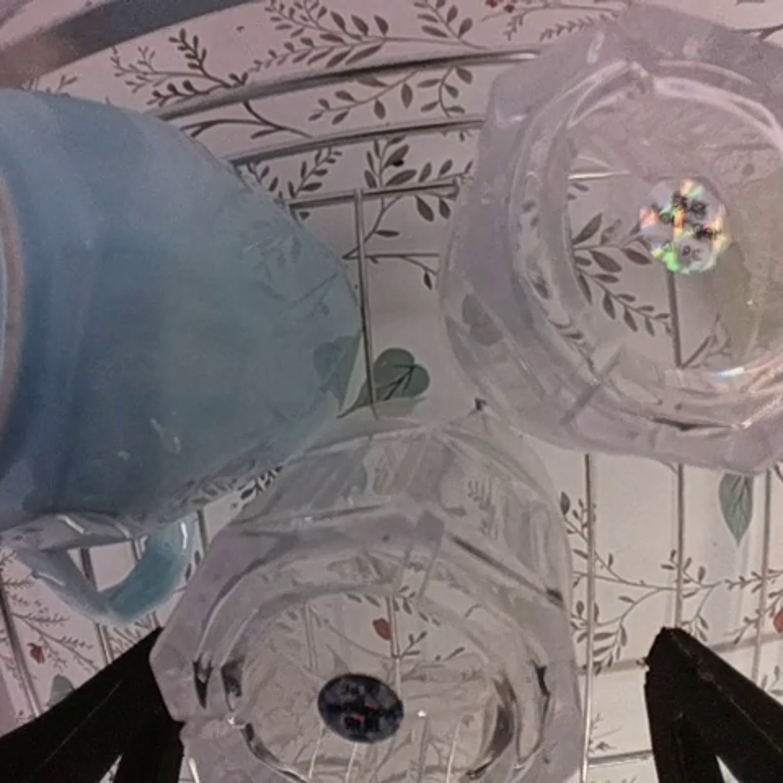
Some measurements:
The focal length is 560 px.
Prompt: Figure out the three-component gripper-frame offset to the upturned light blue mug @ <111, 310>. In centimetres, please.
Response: Left 3.4 cm / up 7.0 cm / back 0.9 cm.

